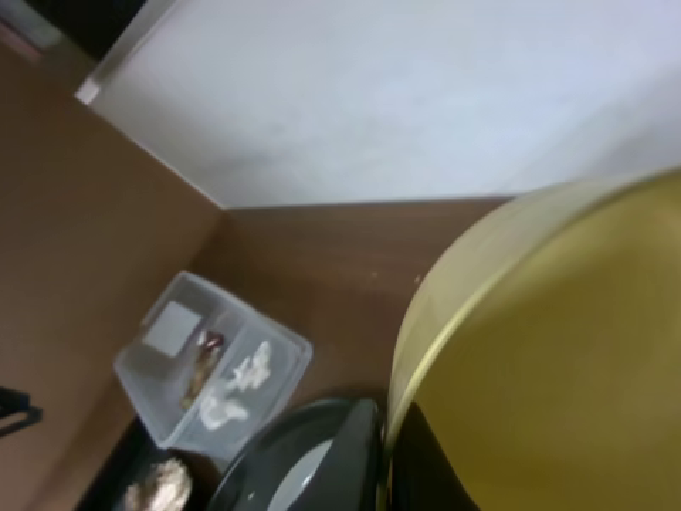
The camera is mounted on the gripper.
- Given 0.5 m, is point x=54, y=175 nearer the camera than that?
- No
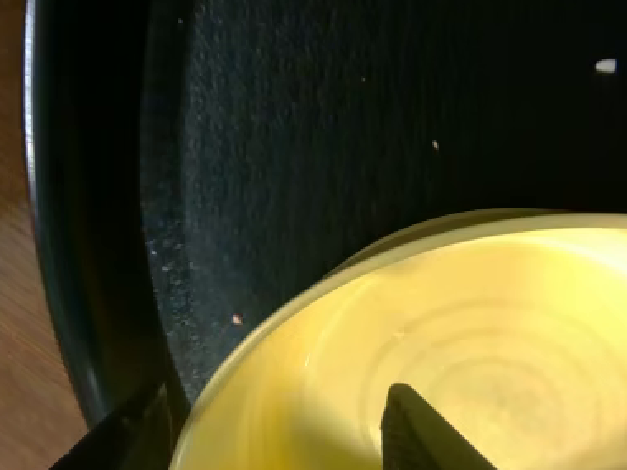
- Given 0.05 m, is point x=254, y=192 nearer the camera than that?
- No
